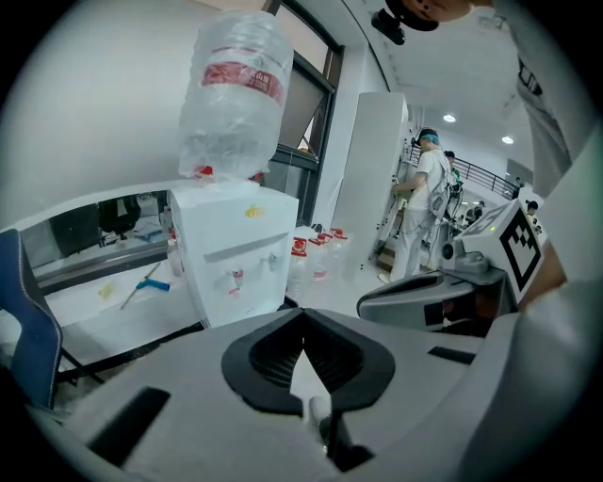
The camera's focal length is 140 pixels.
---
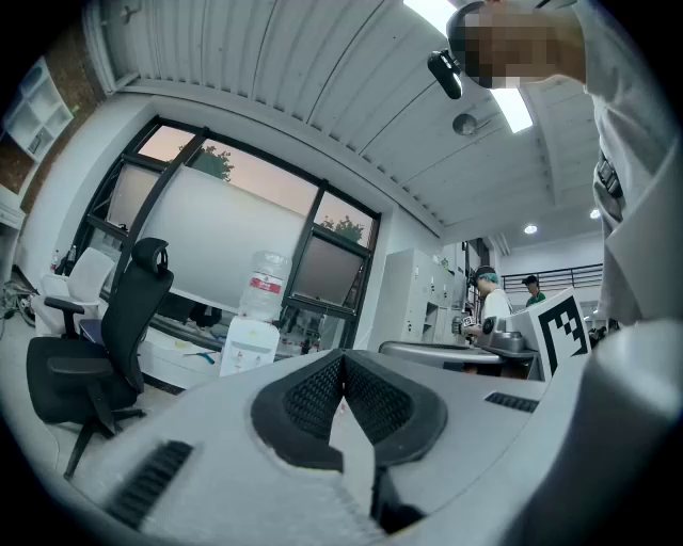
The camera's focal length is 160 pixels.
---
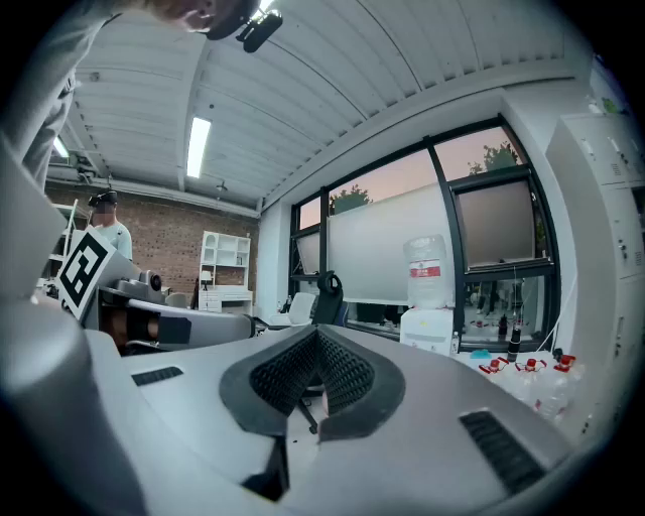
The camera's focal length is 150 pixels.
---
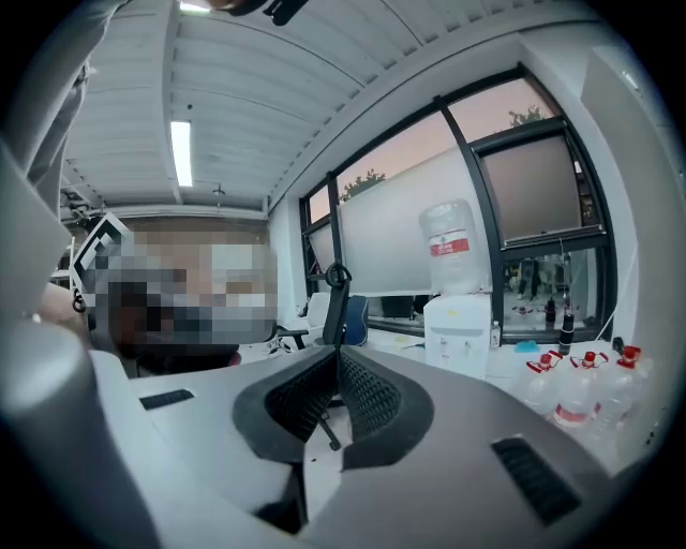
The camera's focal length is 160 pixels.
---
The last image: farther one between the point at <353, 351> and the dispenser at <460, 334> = dispenser at <460, 334>
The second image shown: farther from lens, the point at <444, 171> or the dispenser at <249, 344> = point at <444, 171>
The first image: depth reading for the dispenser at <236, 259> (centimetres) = 34
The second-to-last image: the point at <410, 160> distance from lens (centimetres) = 147
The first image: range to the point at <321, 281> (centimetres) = 121
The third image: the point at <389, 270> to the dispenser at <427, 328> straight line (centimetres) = 94
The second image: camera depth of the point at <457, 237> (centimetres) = 230
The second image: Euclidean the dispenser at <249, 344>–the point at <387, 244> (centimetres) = 171
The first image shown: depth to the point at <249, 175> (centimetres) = 34
